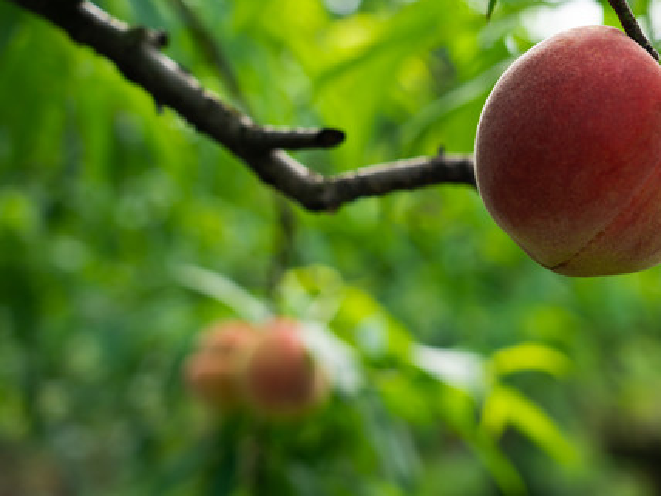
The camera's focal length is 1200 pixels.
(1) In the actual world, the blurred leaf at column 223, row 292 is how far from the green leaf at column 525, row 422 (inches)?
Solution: 9 in.
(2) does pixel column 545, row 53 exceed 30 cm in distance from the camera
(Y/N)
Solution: Y.
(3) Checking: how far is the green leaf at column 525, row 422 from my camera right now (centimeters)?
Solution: 79 cm.
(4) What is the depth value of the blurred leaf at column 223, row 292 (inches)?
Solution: 33 in.
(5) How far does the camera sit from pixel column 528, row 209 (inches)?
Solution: 17 in.
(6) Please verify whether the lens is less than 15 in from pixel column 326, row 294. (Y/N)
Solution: N.
